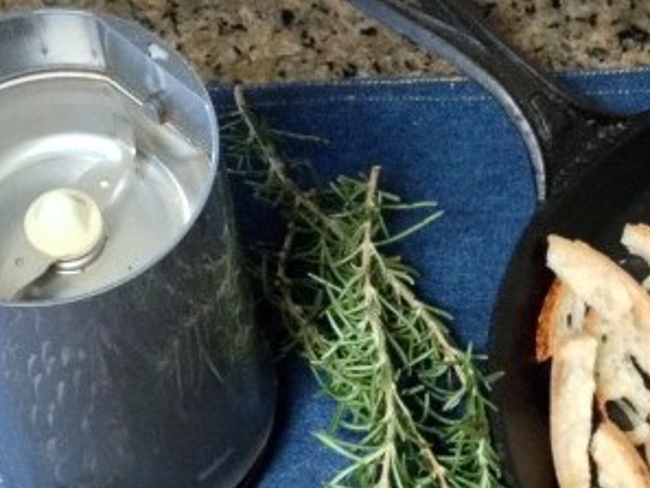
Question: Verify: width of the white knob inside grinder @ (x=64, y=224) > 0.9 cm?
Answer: Yes

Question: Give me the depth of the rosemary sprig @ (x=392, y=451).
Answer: That's 71.1 cm.

